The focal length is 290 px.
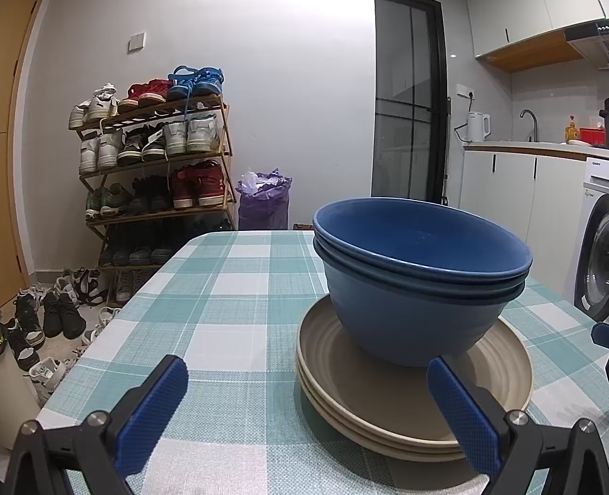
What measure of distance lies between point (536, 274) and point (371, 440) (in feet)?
5.393

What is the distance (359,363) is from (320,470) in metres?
0.096

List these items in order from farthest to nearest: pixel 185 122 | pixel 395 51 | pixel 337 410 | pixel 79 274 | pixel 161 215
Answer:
pixel 395 51
pixel 79 274
pixel 161 215
pixel 185 122
pixel 337 410

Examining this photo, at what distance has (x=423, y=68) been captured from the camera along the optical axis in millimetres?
1736

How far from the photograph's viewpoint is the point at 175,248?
1100 mm

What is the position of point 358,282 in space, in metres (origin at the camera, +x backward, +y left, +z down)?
(-0.152, -0.029, 0.019)

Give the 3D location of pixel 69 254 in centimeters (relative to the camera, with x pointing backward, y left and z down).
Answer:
(-131.1, 143.1, 0.1)

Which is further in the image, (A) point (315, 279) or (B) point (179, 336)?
(A) point (315, 279)

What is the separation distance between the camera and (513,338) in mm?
197

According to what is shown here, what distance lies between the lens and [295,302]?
1.128 feet

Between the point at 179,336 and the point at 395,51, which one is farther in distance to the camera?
the point at 395,51

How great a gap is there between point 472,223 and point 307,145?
1111 millimetres

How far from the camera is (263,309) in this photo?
12.76 inches

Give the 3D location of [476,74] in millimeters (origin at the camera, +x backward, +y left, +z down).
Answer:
(-1691, -1366, -1439)

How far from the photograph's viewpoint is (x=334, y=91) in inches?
46.36

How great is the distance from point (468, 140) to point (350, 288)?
2.215m

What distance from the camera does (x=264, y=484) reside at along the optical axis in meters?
0.121

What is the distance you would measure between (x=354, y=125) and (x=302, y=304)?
1123 mm

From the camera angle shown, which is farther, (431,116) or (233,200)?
(431,116)

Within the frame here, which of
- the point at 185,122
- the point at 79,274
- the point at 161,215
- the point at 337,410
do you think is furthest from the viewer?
the point at 79,274

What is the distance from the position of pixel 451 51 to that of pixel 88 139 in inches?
95.79

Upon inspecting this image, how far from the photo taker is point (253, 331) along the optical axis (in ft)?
0.915

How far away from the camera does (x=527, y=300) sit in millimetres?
350
